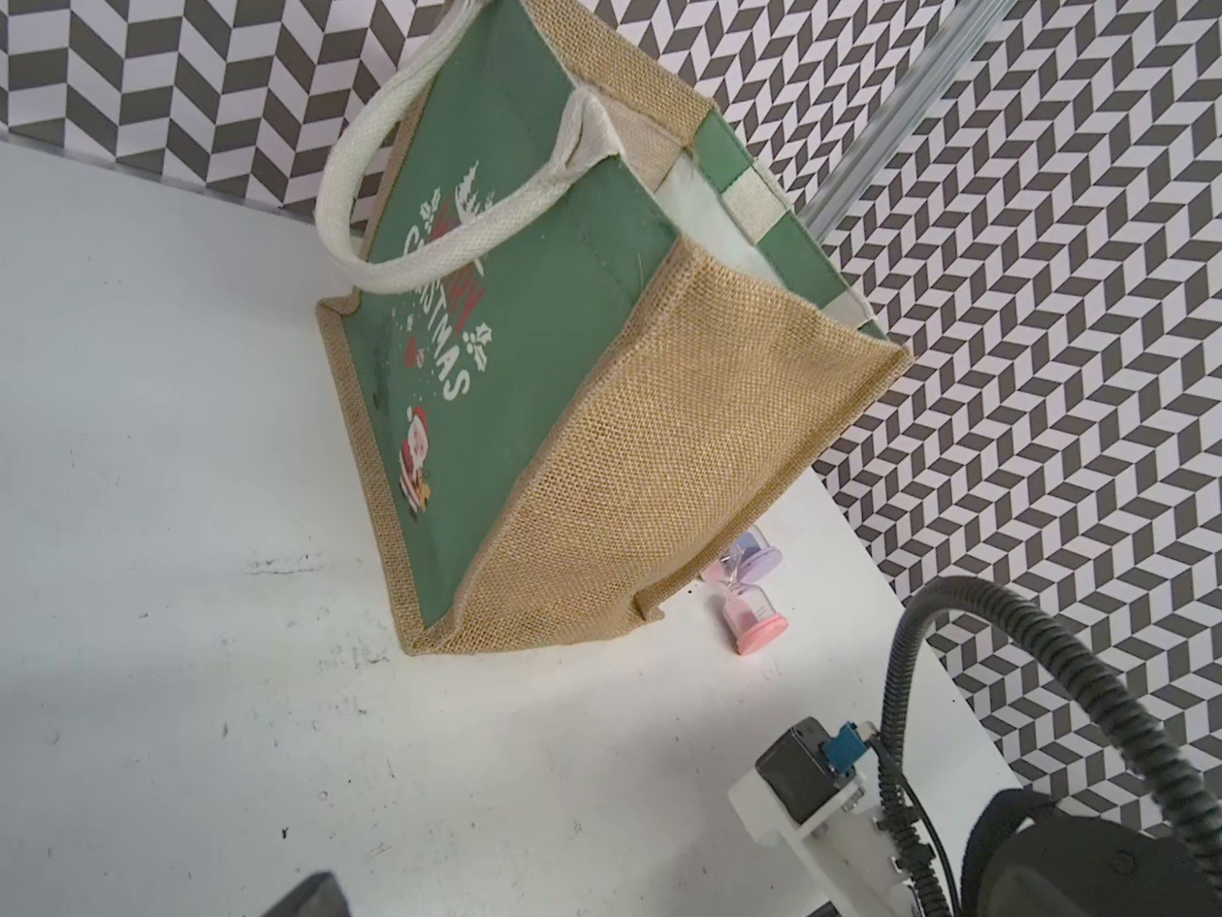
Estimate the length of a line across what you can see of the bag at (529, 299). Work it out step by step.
Real span: about 31.2 cm
Endpoints: (358, 469), (717, 113)
Apparent span = sqrt((717 - 358)^2 + (469 - 113)^2) = 506 px
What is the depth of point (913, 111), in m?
0.718
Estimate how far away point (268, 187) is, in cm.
47.0
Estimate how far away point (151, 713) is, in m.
0.252
